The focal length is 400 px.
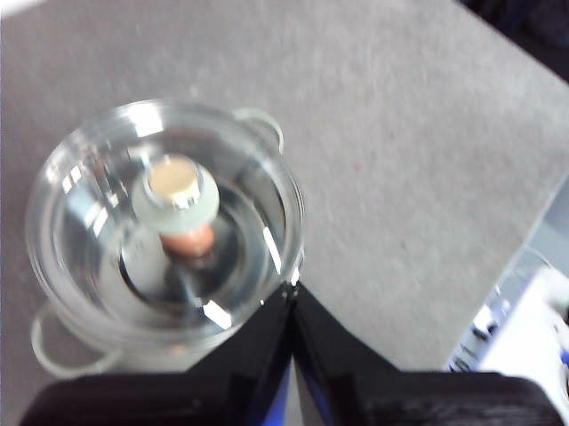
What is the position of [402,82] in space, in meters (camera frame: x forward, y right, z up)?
(0.690, 0.189, 0.225)

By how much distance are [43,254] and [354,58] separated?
56.6 cm

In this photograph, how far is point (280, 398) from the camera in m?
0.108

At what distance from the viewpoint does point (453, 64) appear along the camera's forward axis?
2.398 feet

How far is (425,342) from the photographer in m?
0.499

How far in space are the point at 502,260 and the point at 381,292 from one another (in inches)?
7.50

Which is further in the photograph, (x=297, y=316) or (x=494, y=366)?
(x=494, y=366)

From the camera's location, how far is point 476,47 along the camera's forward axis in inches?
30.02

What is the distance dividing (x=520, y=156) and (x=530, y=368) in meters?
0.329

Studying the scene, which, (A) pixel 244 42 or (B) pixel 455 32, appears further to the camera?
(B) pixel 455 32

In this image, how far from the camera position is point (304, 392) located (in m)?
0.101

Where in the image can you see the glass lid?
(164, 214)

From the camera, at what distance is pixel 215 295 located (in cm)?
44.9

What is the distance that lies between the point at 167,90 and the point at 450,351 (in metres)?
0.527

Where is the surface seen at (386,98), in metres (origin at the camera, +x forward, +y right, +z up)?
(0.668, 0.157, 0.191)

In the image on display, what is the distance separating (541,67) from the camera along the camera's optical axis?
2.527 feet

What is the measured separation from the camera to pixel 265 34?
0.687 m

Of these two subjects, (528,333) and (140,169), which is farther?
(528,333)
